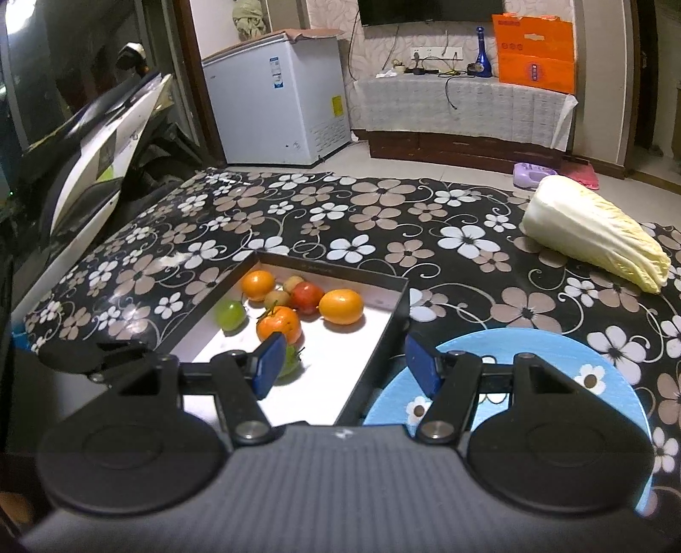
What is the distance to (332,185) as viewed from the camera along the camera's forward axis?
0.54 metres

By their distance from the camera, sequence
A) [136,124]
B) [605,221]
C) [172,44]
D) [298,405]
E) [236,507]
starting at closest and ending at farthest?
[236,507], [298,405], [605,221], [136,124], [172,44]

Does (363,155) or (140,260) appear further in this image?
(363,155)

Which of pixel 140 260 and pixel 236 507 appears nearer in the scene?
pixel 236 507

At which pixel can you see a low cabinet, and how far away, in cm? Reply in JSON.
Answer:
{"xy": [464, 106], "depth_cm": 141.8}

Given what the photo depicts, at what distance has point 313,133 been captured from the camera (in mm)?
1836

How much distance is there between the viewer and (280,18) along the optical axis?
1.84 meters

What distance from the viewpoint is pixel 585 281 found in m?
0.28

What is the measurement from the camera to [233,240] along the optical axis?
0.44m

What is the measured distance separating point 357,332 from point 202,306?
5.84 inches

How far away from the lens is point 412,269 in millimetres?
336

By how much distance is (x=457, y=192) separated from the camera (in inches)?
18.22

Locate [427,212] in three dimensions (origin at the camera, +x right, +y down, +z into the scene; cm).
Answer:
(11.4, -6.9, 42.8)

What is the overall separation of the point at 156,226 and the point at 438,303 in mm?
527

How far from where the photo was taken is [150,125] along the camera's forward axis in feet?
3.26

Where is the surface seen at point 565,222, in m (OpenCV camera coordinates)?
(0.234, -0.042, 0.277)

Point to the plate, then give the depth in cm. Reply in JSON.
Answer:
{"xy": [553, 345], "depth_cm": 19.5}

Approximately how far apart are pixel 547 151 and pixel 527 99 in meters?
0.29

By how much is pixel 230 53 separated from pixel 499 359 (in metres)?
2.15

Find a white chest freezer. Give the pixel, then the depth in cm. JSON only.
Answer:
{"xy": [277, 98], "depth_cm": 168.0}
